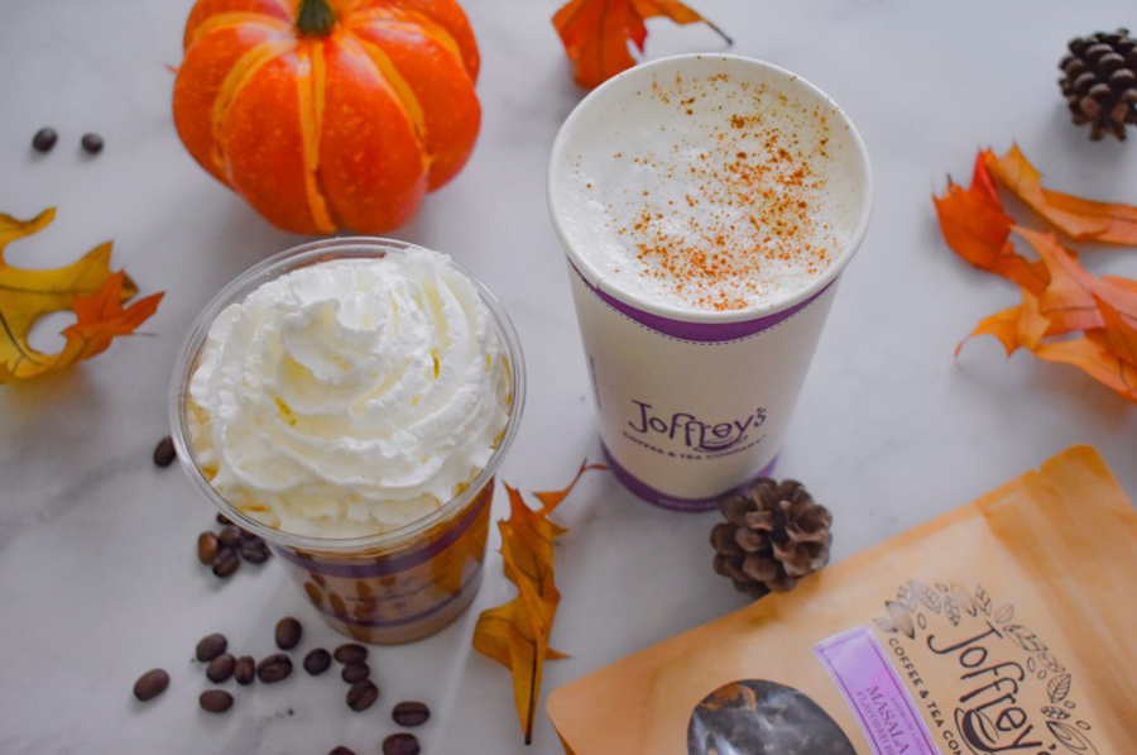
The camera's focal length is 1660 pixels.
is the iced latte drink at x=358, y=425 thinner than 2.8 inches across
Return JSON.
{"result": false}
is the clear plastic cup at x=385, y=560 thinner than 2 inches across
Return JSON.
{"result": false}
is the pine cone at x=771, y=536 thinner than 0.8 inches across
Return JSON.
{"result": false}
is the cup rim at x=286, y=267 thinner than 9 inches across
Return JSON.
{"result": true}
